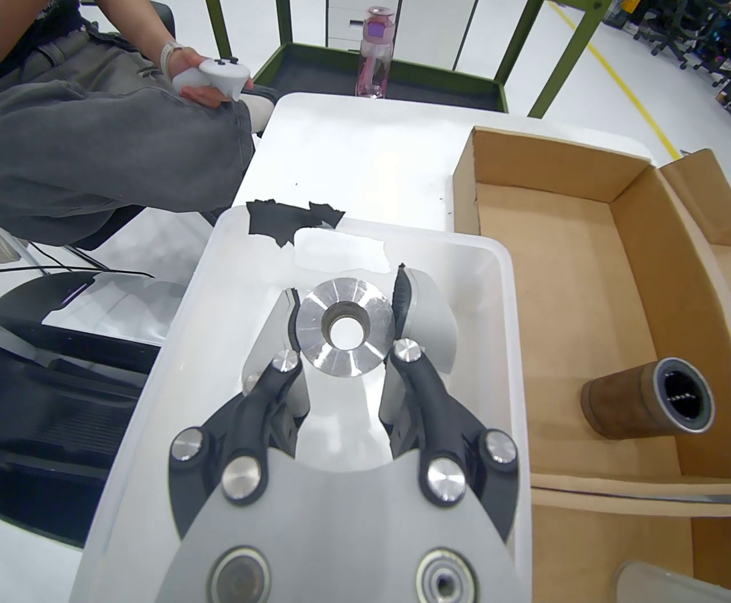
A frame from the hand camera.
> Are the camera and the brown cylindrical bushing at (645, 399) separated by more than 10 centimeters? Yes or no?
Yes
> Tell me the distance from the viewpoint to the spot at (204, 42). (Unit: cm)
~171.2 centimeters
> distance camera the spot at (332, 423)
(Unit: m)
~0.219 meters
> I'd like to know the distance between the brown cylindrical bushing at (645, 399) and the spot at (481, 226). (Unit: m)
~0.209 meters
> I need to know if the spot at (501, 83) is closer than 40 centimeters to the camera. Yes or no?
No
